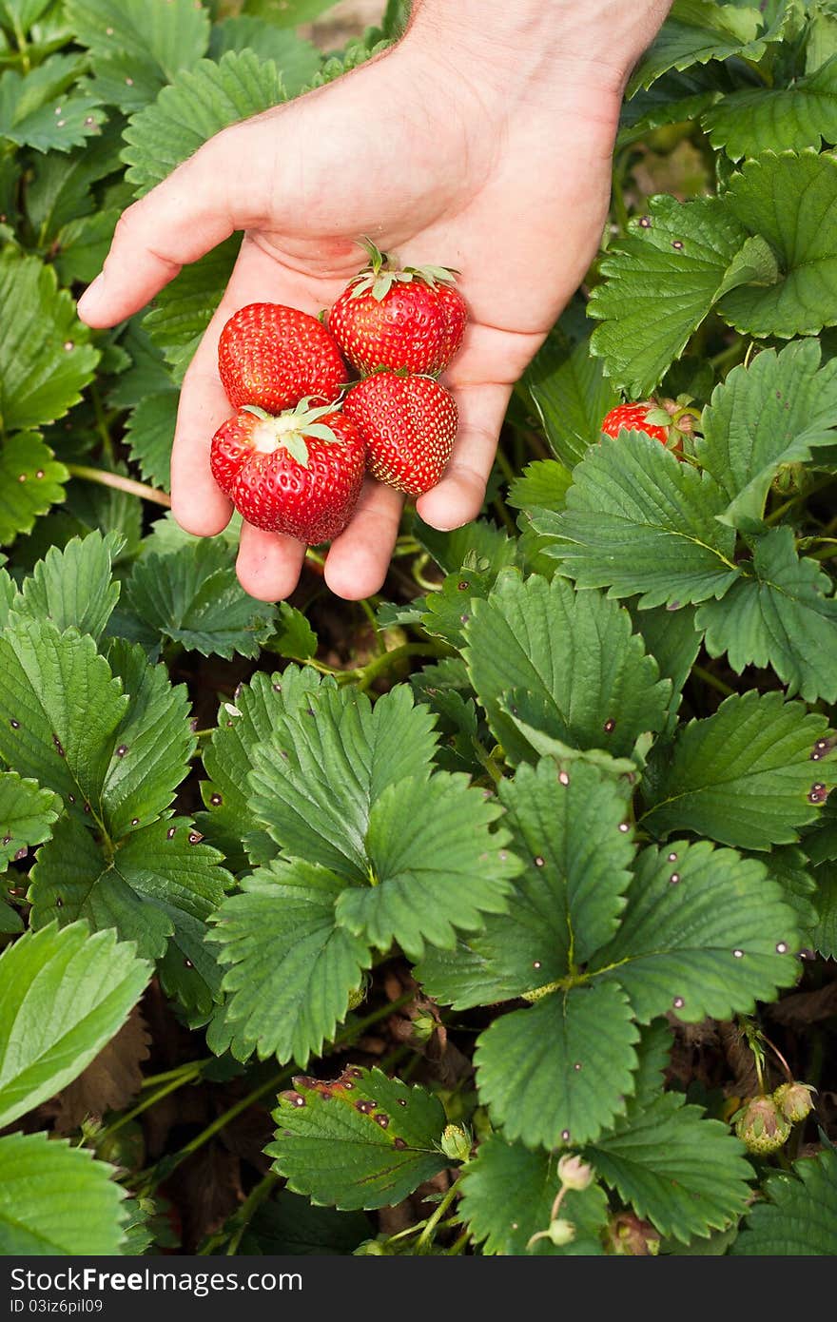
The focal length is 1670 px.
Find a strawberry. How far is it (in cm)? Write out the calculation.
Pixel: (291, 470)
Opposite edges: (212, 441), (359, 494)
Size in pixels = sqrt((359 - 212)^2 + (494 - 441)^2) = 156 px
Real size ≈ 4.6 cm
Distance from the camera = focal length * real size / size in pixels = 1670 * 4.6 / 156 = 49.2 cm
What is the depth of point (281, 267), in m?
0.542
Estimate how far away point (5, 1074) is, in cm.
40.5
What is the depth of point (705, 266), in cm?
50.1
